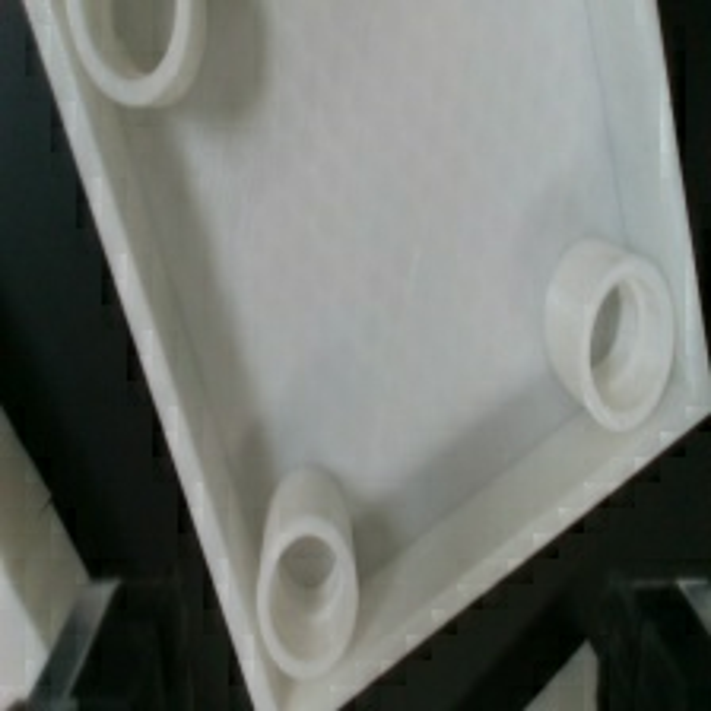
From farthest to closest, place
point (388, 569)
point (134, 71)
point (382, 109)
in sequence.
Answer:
point (388, 569) → point (382, 109) → point (134, 71)

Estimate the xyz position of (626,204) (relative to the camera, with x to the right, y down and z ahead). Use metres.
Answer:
(0.095, -0.029, 0.181)

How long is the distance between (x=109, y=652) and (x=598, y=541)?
7.40 inches

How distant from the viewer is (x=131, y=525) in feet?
0.595

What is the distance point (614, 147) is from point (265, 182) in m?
0.123

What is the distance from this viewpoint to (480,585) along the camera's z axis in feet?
0.562

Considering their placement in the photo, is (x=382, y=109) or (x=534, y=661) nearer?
(x=382, y=109)

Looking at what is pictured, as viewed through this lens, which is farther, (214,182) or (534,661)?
(534,661)

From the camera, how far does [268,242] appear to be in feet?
0.566

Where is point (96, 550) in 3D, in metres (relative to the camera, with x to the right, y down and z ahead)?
(-0.095, 0.041, 0.181)

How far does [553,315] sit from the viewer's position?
0.180m

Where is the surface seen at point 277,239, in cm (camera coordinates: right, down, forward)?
(-2.9, -2.1, 17.3)

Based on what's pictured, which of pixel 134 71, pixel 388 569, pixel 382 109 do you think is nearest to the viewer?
pixel 134 71

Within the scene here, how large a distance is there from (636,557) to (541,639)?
0.043 meters

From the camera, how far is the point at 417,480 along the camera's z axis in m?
0.191

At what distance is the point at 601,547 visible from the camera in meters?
0.204

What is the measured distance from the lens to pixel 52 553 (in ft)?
0.540

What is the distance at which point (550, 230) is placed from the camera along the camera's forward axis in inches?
7.16

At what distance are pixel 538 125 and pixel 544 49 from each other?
0.014 m

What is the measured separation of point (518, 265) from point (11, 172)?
17.2cm

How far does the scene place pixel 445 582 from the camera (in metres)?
0.173

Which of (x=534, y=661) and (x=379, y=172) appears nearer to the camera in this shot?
(x=379, y=172)

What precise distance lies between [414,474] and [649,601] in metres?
0.118
